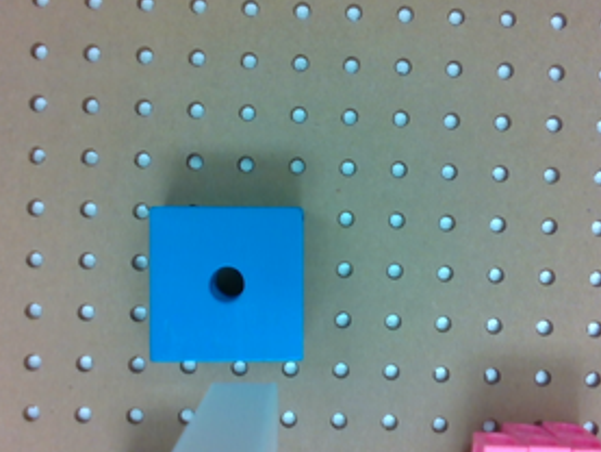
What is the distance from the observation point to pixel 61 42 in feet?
1.08

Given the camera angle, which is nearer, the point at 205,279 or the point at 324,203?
the point at 205,279

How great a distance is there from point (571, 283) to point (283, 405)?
6.18 inches

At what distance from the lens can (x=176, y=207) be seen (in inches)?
11.90

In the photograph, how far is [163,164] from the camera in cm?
33.1

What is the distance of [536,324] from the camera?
334 millimetres

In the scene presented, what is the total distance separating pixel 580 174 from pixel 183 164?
0.20m

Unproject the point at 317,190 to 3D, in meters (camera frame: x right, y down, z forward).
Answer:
(0.009, -0.018, 0.332)

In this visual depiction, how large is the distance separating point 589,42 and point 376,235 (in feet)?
0.47

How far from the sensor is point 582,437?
313 millimetres

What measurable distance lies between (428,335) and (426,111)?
0.11 meters

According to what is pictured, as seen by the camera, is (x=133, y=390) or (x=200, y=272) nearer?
(x=200, y=272)

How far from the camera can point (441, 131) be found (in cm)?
33.2

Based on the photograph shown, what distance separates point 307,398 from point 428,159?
13.4 centimetres

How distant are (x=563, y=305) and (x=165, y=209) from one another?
20.1 cm

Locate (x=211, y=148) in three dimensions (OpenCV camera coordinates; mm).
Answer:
(-44, -38, 331)

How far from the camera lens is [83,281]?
332mm

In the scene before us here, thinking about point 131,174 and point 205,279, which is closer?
point 205,279

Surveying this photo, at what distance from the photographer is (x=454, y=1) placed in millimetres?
331

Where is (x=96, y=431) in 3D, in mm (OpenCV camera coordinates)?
(-101, 102, 334)

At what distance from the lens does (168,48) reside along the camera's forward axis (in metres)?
0.33
